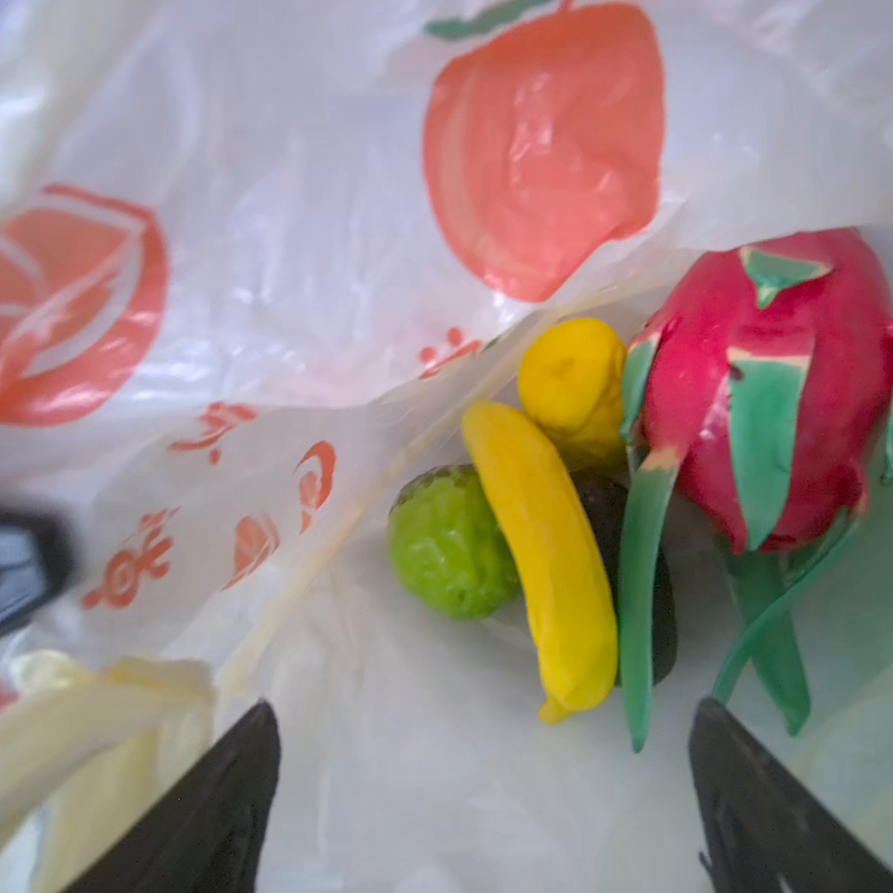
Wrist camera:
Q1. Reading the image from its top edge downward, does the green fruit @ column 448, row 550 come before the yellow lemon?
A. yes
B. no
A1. B

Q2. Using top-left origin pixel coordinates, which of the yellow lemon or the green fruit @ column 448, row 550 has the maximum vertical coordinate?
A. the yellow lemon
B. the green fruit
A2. B

